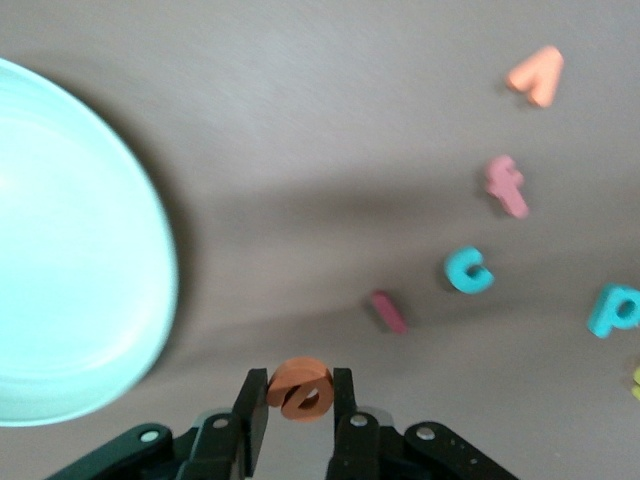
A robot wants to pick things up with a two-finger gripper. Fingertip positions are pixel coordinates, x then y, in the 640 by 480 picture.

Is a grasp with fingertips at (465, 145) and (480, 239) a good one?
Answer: No

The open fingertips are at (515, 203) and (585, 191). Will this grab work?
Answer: No

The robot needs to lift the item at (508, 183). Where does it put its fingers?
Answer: [[475, 192], [529, 182]]

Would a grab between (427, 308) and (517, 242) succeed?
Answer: Yes

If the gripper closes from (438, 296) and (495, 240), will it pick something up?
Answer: Yes

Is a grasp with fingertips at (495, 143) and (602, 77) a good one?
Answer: No

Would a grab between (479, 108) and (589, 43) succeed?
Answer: Yes

